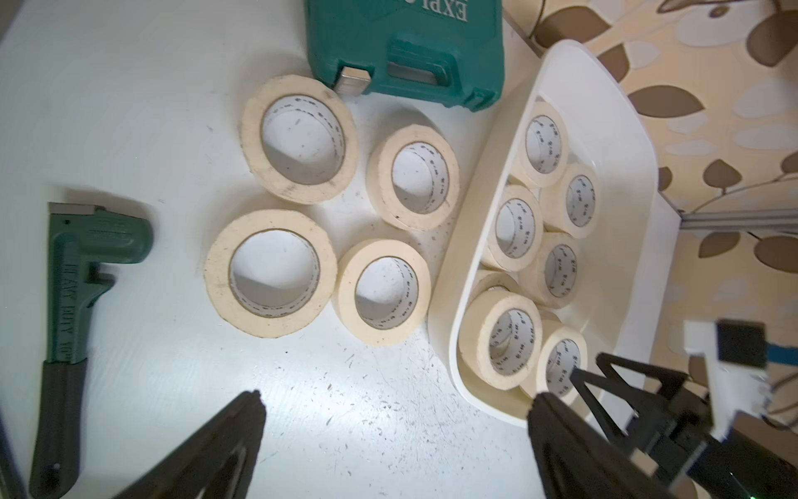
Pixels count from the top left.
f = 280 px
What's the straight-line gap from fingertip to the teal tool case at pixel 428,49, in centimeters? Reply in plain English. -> Straight-line range from the fingertips to the teal tool case: 34.3 cm.
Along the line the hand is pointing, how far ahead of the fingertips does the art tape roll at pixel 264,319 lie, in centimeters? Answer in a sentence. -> The approach-axis offset between the TCP and the art tape roll at pixel 264,319 is 14.4 cm.
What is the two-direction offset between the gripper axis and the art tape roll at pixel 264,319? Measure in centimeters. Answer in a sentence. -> To center the art tape roll at pixel 264,319 on the tool axis, the gripper moves 12.6 cm left and 8.7 cm down.
